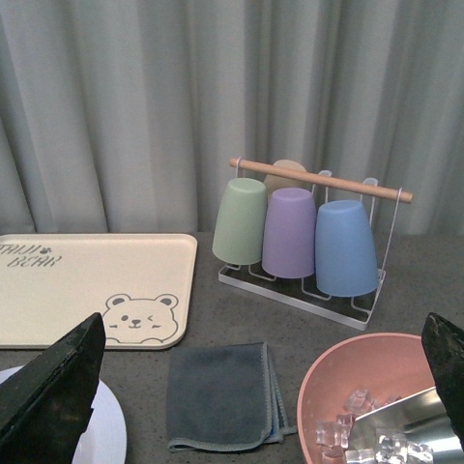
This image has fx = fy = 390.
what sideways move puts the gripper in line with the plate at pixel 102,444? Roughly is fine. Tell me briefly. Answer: Close to 0.12 metres to the left.
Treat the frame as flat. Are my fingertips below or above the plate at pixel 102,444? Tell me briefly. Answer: In the frame, the fingertips are above the plate at pixel 102,444.
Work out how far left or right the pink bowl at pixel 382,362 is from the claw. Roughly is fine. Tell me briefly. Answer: Looks like 0.15 metres to the right.
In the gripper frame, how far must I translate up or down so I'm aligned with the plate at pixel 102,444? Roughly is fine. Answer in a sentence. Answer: Move 0.28 metres down.
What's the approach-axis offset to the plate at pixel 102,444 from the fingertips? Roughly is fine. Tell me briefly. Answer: About 0.14 metres.
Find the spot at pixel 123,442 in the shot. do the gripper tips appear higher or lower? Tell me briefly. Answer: In the shot, the gripper tips appear higher than the spot at pixel 123,442.
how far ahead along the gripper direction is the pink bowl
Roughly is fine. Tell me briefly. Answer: Roughly 0.19 metres.
